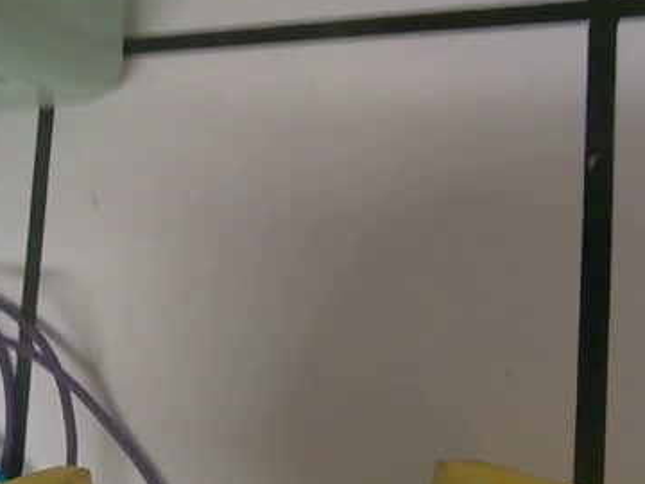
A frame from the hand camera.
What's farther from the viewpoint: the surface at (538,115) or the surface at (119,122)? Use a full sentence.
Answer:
Comparing the surface at (538,115) with the surface at (119,122), the object at greater depth is the surface at (119,122).
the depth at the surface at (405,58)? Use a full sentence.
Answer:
The range from the camera to the surface at (405,58) is 11.6 centimeters.
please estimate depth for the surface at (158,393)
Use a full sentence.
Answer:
From where the picture was taken, the surface at (158,393) is about 12.4 centimeters away.
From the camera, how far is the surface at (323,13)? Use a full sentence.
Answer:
The surface at (323,13) is at a depth of 12.1 centimeters.
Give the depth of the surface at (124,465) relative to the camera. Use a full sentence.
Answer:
The image puts the surface at (124,465) at a depth of 12.4 centimeters.
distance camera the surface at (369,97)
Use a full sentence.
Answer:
Relative to the camera, the surface at (369,97) sits at a depth of 11.8 centimeters.
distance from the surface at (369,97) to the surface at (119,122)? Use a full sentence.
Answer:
In the real scene, the surface at (369,97) and the surface at (119,122) are separated by 4.8 centimeters, point to point.
